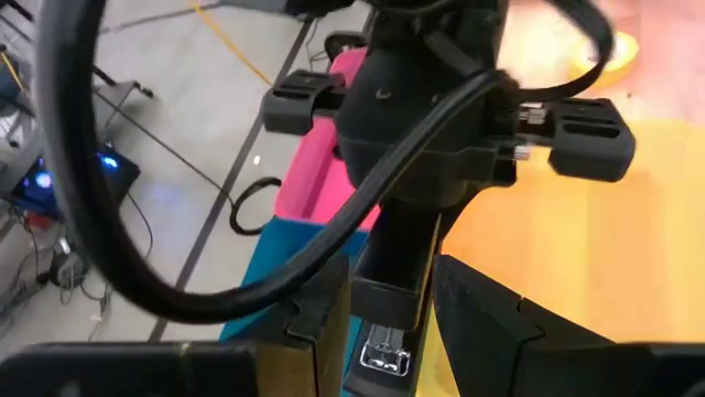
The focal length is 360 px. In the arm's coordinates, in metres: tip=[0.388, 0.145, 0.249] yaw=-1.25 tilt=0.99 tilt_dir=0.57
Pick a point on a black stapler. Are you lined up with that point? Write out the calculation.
Black stapler: pixel (392, 298)
Spot straight below the gripper: (412, 297)
Offset right in the picture ≈ -0.007 m
Offset up in the picture ≈ 0.001 m
Picture right, in the arm's axes = (cos(yaw), sin(yaw)) = (cos(-1.25), sin(-1.25)) = (0.315, -0.949)
Picture up, in the arm's axes = (-sin(yaw), cos(yaw)) = (0.949, 0.315)
Move = offset right × picture right + offset up × picture up = -0.007 × (0.315, -0.949) + 0.001 × (0.949, 0.315) = (-0.001, 0.007) m
New position = tip + move = (0.388, 0.145) + (-0.001, 0.007) = (0.387, 0.152) m
Distance to move = √((-0.001)² + 0.007²) = 0.007 m
Lined up (within 0.02 m)? 0.007 < 0.02, so yes
